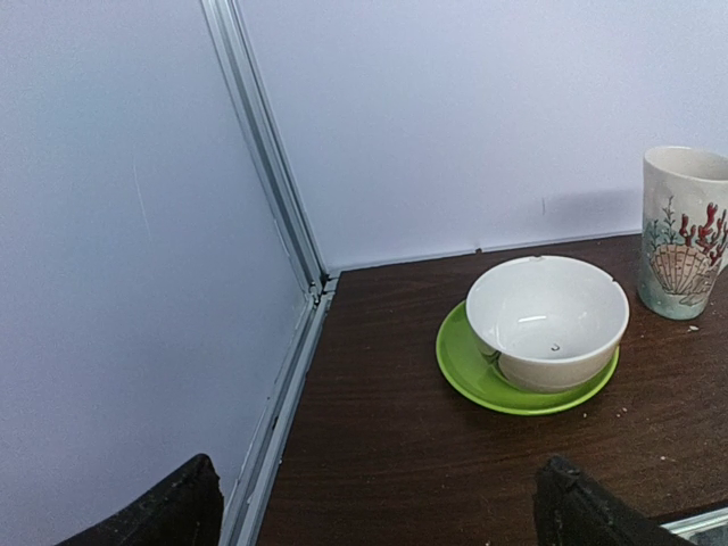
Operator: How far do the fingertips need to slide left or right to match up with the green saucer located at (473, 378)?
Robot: Around 7.4 centimeters right.
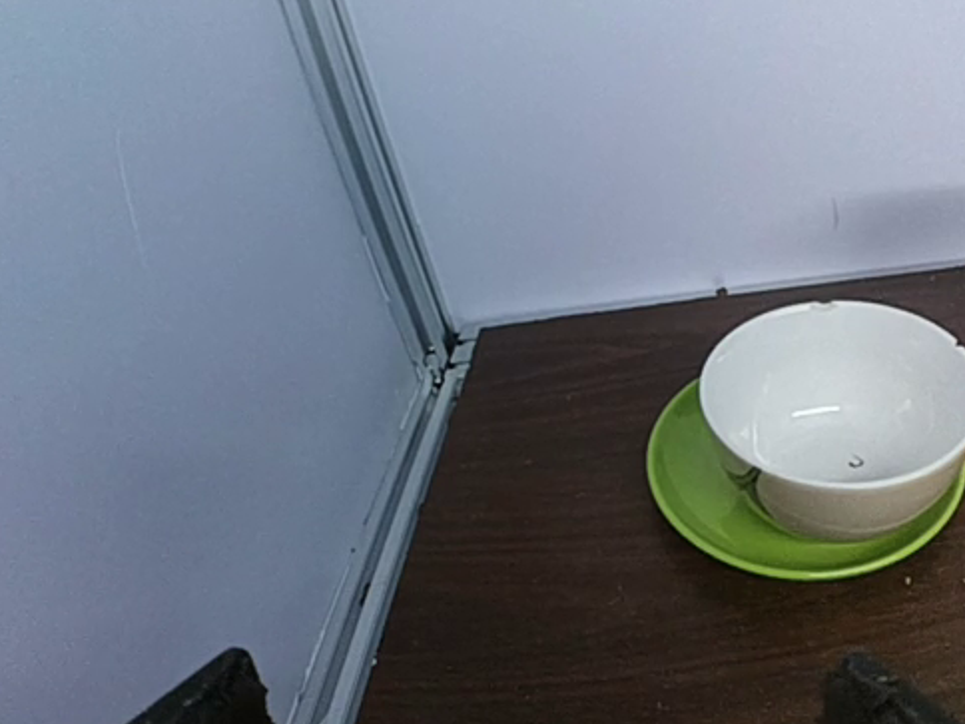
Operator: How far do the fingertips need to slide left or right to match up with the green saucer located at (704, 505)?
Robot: Around 7.1 centimeters right.
